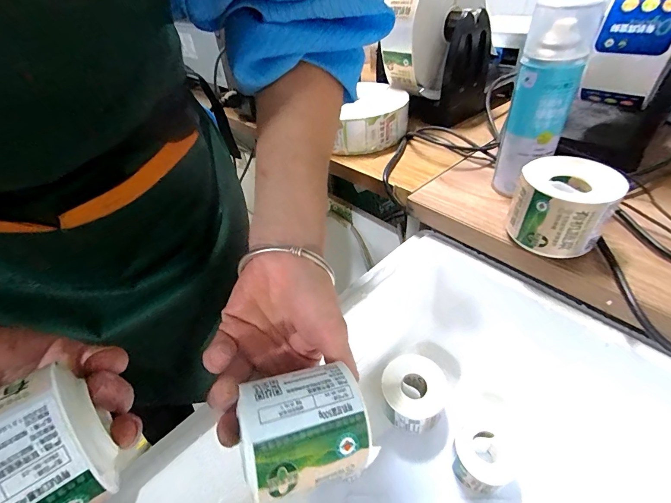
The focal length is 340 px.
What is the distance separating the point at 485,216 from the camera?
35.5 centimetres

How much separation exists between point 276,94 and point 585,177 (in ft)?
0.881

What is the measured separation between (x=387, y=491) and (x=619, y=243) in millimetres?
372

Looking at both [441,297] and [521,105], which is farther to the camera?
[441,297]

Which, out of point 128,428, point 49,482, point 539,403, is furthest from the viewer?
point 539,403

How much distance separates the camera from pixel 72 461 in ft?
0.443

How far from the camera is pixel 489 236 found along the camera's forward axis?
33.9 centimetres

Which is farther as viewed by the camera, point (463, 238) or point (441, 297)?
point (441, 297)

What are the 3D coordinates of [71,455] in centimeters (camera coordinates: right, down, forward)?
(-10.6, 8.2, 13.5)

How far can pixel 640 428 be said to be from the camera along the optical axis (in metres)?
0.312

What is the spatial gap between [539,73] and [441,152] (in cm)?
18.5

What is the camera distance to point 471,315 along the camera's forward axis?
0.415 metres

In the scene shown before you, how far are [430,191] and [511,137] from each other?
0.097m

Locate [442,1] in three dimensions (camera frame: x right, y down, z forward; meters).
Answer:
(0.151, -0.353, 0.474)

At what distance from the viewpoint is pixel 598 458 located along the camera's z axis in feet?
1.135

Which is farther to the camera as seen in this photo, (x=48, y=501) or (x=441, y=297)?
(x=441, y=297)

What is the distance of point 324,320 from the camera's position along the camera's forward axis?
209 mm

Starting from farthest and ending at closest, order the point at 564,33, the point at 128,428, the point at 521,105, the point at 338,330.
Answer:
1. the point at 521,105
2. the point at 564,33
3. the point at 338,330
4. the point at 128,428

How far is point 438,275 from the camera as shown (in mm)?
420

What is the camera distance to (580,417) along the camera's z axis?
1.161 feet

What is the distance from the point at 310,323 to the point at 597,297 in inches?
9.84

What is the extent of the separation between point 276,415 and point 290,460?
0.020 metres

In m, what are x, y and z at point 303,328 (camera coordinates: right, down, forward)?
(-0.020, 0.048, 0.212)
